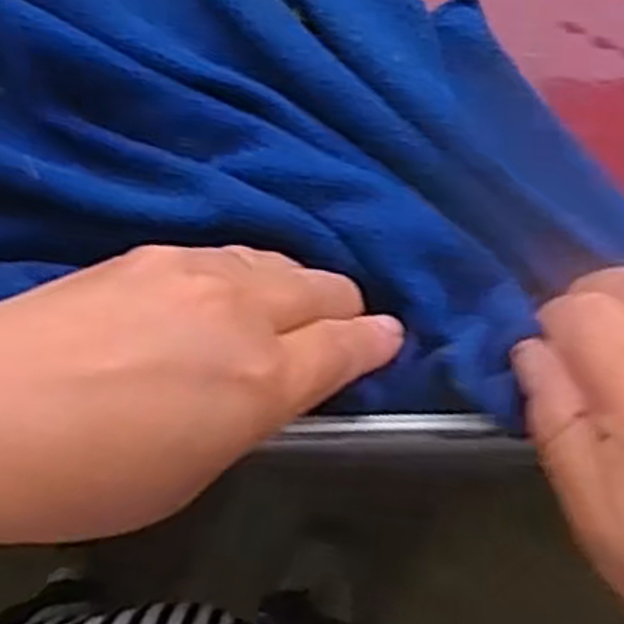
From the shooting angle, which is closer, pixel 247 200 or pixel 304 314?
pixel 304 314

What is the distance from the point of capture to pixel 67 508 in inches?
9.56

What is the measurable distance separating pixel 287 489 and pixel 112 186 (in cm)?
91.4

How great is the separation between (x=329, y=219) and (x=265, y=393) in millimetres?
88

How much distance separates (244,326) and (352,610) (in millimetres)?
1020

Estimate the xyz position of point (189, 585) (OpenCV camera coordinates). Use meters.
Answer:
(-0.144, 0.310, 1.194)

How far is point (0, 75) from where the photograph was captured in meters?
0.340

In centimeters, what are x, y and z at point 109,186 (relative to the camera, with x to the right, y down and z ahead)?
(-6.8, -4.2, 32.8)

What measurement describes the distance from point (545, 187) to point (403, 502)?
88.7cm

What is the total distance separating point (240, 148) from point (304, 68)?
37mm

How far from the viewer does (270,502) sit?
121.2 cm

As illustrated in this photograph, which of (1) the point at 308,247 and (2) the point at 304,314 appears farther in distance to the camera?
(1) the point at 308,247

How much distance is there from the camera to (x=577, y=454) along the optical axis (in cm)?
29.2

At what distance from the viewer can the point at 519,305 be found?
1.088 ft

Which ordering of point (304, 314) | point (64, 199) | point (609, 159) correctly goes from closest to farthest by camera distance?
point (304, 314) < point (64, 199) < point (609, 159)

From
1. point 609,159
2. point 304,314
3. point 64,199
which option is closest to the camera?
point 304,314

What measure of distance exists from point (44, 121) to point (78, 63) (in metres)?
0.024

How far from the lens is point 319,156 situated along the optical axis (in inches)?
13.21

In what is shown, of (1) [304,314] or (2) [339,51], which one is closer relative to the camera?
(1) [304,314]

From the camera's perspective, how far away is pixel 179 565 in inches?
46.81

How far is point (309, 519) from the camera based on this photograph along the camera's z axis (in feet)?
3.972

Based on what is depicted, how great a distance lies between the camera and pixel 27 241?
33.2cm

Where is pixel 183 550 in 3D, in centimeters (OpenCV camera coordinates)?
(-15.0, 27.2, 119.1)
